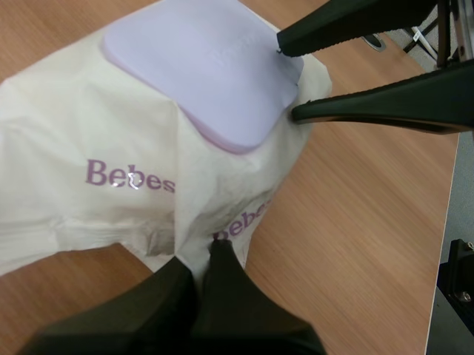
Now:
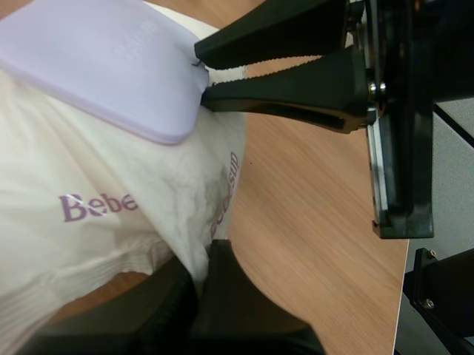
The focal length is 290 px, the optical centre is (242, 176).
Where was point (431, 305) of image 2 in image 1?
[468, 299]
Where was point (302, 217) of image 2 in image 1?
[334, 201]
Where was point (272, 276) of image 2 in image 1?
[304, 259]
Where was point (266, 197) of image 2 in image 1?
[297, 180]
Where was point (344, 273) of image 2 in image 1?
[377, 260]
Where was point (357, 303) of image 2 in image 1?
[389, 292]
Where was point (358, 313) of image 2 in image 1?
[391, 302]
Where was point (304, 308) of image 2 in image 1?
[335, 294]
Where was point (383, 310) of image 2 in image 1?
[416, 301]
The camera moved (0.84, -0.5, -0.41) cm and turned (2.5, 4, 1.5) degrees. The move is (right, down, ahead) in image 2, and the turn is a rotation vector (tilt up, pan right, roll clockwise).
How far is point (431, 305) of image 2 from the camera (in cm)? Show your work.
Same point in image 1: (468, 299)
Lens distortion: small
Corrected for the turn = (468, 299) rotated by (-2.5, -4, -1.5) degrees = (444, 302)
Parallax in x = 444 − 431 = 13 px
Pixels from centre = 444 − 242 = 202 px
Depth = (focal length × move right − pixels from centre × move ahead) ÷ parallax = (290 × 0.84 − 202 × (-0.41)) ÷ 13 = (243.6 − (-82.82)) ÷ 13 = 326.42 ÷ 13 = 25.1 cm
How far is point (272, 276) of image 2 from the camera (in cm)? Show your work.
Same point in image 1: (304, 259)
Lens distortion: small
Corrected for the turn = (304, 259) rotated by (-2.5, -4, -1.5) degrees = (286, 270)
Parallax in x = 286 − 272 = 14 px
Pixels from centre = 286 − 242 = 44 px
Depth = (focal length × move right − pixels from centre × move ahead) ÷ parallax = (290 × 0.84 − 44 × (-0.41)) ÷ 14 = (243.6 − (-18.04)) ÷ 14 = 261.64 ÷ 14 = 18.7 cm
